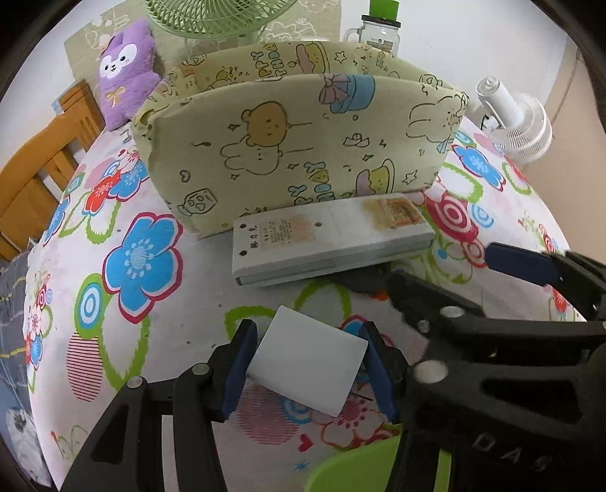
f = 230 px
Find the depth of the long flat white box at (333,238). 129 millimetres
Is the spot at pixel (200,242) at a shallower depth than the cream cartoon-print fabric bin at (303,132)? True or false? false
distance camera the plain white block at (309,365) 94 millimetres
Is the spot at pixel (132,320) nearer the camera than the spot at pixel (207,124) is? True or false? false
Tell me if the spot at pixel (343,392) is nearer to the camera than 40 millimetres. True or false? false
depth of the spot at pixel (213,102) 70 millimetres
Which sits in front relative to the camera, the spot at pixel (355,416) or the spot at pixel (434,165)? the spot at pixel (355,416)
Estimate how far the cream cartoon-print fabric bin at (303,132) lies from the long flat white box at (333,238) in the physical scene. 60 millimetres
